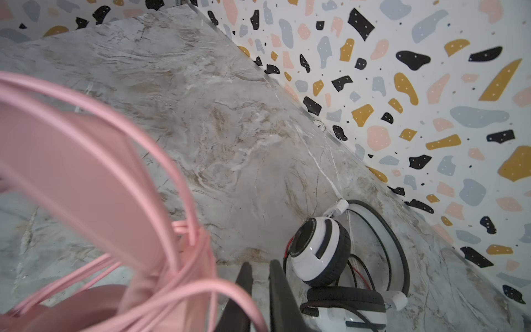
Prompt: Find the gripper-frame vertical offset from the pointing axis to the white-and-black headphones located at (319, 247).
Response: 12.4 cm down

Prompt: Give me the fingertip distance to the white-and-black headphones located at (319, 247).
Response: 19.2 cm

